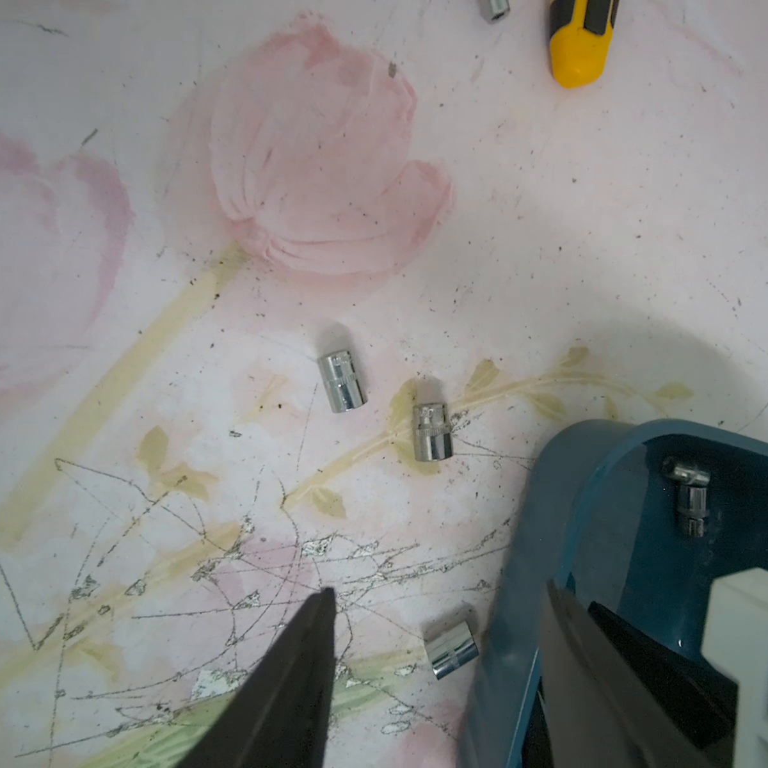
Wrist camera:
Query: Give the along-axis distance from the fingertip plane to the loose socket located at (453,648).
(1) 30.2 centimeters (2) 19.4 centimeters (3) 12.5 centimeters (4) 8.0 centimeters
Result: 4
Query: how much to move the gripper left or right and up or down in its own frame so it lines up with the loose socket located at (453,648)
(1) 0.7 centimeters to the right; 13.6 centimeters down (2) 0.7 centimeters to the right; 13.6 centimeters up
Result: 1
